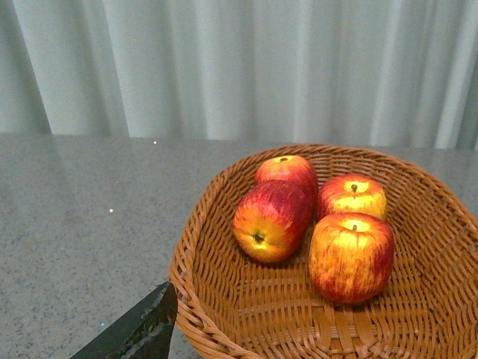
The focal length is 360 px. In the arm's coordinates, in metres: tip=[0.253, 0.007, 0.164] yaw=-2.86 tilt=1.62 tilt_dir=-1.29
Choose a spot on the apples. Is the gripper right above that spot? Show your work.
Apples: at (351, 257)
Where the gripper would land: below the image
Offset right in the image: about 0.036 m
Offset up in the image: about 0.132 m
Image right, in the arm's axes = (cos(yaw), sin(yaw)) = (cos(-2.86), sin(-2.86)) = (-0.961, -0.278)
Image up, in the arm's axes = (-sin(yaw), cos(yaw)) = (0.278, -0.961)
Move = offset right * image right + offset up * image up = 0.036 * (-0.961, -0.278) + 0.132 * (0.278, -0.961) = (0.002, -0.137) m
Goal = tip + move = (0.253, 0.007) + (0.002, -0.137) = (0.255, -0.130) m
Distance to move = sqrt(0.002^2 + (-0.137)^2) = 0.137 m
Lined up (within 0.02 m)? 0.137 >= 0.02, so no
